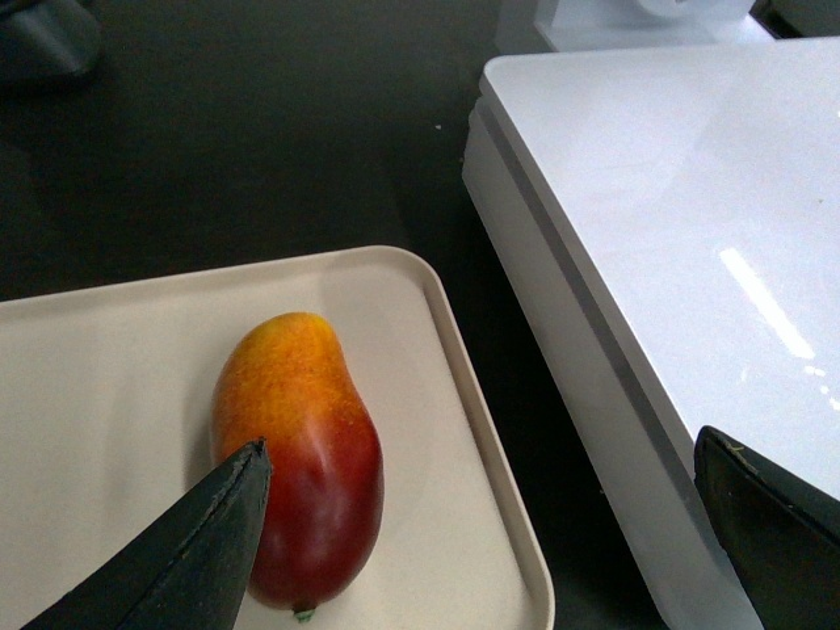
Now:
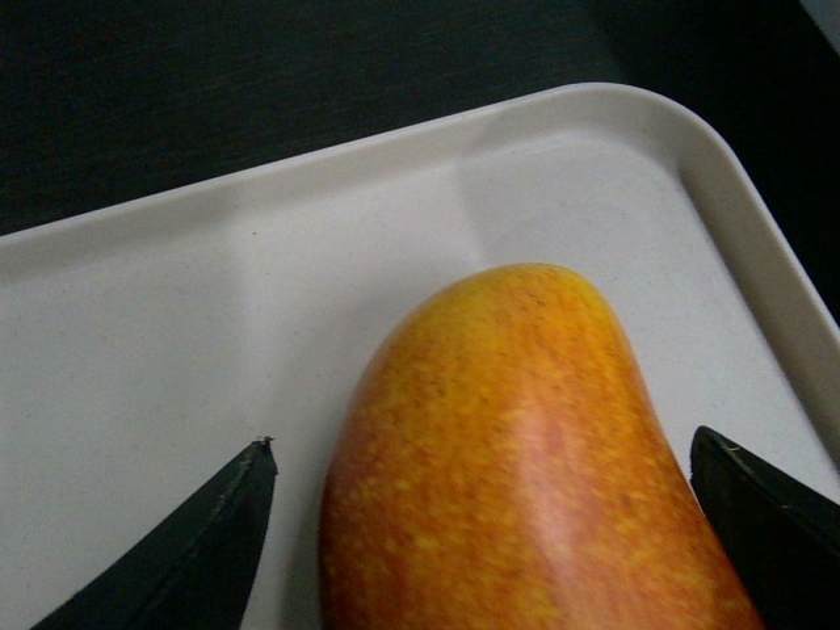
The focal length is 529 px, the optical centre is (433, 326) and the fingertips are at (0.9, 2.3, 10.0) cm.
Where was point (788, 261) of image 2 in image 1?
[455, 331]
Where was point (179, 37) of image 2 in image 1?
[191, 206]
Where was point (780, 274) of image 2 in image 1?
[452, 336]
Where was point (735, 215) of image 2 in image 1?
[440, 308]
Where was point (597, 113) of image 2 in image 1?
[387, 259]
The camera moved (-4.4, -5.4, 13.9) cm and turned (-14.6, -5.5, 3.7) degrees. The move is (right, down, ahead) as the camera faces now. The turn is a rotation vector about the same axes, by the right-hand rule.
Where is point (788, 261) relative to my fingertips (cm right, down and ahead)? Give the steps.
Match in image 1: (455, 331)
Lens distortion: small
Corrected for the turn = (455, 331) rotated by (14.6, 5.5, -3.7) degrees = (504, 190)
Disparity in x = 504 - 788 = -284 px
Pixels from centre = 504 - 433 = 71 px
Depth = (focal length · move right - pixels from centre · move ahead) / disparity = (529 · (-4.4) - 71 · 13.9) / (-284) = (-2327.6 - 986.9) / (-284) = -3314.5 / (-284) = 11.7 cm
Right of the camera = (x - centre x) · depth / focal length = (788 - 433) · 11.7 / 529 = 7.9 cm
Down from the camera = (y - centre y) · depth / focal length = (261 - 326) · 11.7 / 529 = -1.4 cm
Offset = (right, down, depth) - fingertips = (7.9, -1.4, 11.7) - (0.9, 2.3, 10.0) = (7.0, -3.7, 1.7) cm
If I closed now, would that point be between the fingertips? no
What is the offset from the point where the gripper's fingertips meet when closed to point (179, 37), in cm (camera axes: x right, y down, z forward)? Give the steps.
Match in image 1: (191, 206)
Lens distortion: small
Corrected for the turn = (191, 206) rotated by (14.6, 5.5, -3.7) degrees = (219, 76)
Disparity in x = 219 - 179 = 40 px
Pixels from centre = 219 - 433 = -214 px
Depth = (focal length · move right - pixels from centre · move ahead) / disparity = (529 · (-4.4) - (-214) · 13.9) / 40 = (-2327.6 - (-2974.6)) / 40 = 647 / 40 = 16.2 cm
Right of the camera ≈ -7.9 cm
Down from the camera ≈ -9.0 cm
Offset = (right, down, depth) - fingertips = (-7.9, -9.0, 16.2) - (0.9, 2.3, 10.0) = (-8.8, -11.3, 6.2) cm
If I closed now, would that point be between the fingertips? no
